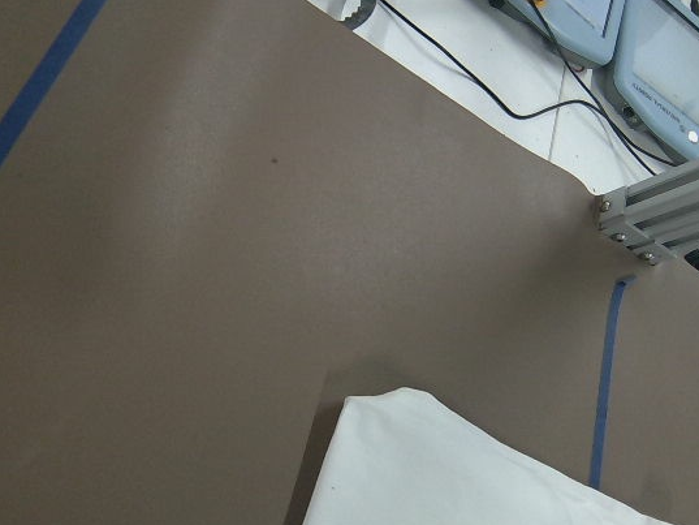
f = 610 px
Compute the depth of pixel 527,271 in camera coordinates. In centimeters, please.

42.0cm.

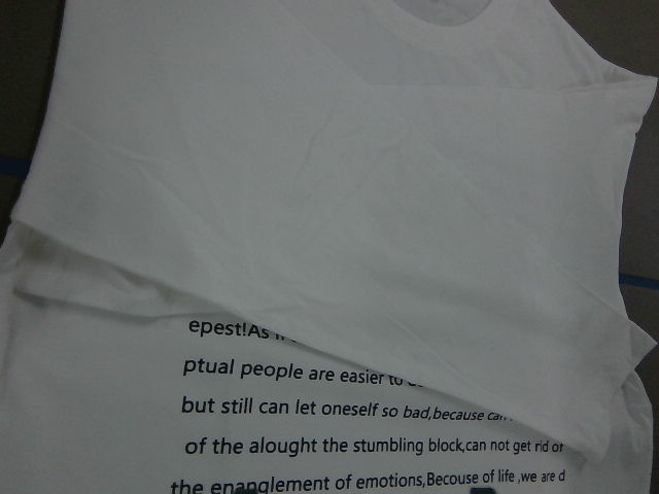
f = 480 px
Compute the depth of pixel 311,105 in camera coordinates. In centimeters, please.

33.1cm.

